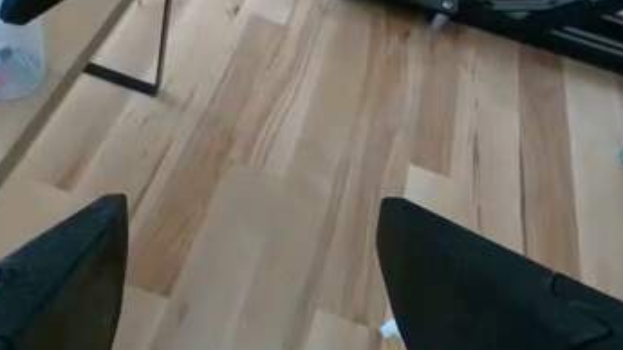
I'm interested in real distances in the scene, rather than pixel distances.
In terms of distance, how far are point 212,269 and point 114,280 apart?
0.971ft

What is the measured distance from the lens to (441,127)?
512mm

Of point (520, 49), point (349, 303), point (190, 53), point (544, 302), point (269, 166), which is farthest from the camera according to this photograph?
point (520, 49)

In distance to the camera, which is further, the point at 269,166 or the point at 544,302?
the point at 269,166

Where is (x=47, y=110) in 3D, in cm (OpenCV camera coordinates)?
(-11.8, -2.8, 24.7)

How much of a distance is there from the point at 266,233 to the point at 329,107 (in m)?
0.136

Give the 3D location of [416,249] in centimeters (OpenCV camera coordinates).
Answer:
(1.6, 1.1, 9.6)

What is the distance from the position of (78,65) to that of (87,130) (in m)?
0.161

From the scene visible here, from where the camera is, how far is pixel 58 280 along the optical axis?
0.069 metres

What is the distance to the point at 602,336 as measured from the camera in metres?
0.066

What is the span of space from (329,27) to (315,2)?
3.7 cm

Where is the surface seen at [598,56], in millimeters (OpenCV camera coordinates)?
(273, -116, 608)

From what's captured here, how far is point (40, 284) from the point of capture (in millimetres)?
67

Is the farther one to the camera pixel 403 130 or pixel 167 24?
pixel 403 130

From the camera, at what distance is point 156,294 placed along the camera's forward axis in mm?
361

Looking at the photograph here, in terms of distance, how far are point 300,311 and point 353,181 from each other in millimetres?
114

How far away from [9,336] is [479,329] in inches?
2.24

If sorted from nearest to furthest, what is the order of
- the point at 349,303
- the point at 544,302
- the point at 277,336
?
the point at 544,302
the point at 277,336
the point at 349,303

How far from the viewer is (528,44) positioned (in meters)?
0.611

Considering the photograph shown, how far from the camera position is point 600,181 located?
0.522 meters

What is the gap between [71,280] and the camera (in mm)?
71

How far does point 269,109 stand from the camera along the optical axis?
1.553 ft

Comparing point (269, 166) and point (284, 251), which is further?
point (269, 166)
